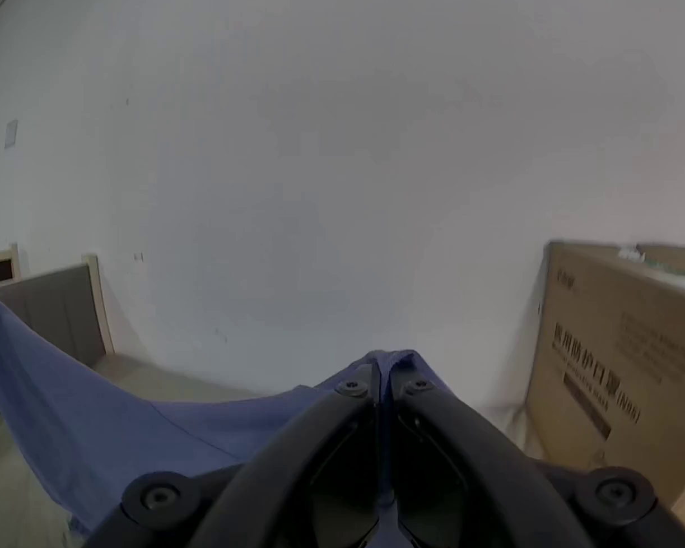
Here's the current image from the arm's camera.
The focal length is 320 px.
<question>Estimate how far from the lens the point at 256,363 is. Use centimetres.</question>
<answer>95.4 cm</answer>
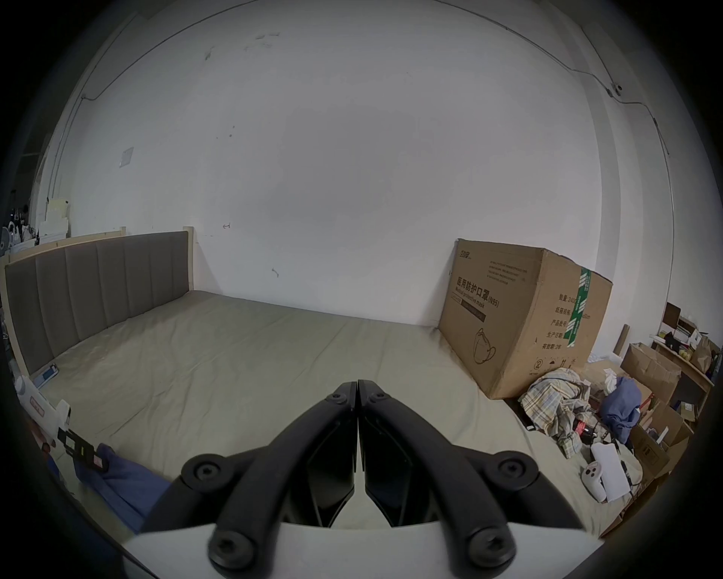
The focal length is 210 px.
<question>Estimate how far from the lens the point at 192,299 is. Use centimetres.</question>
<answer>92.3 cm</answer>
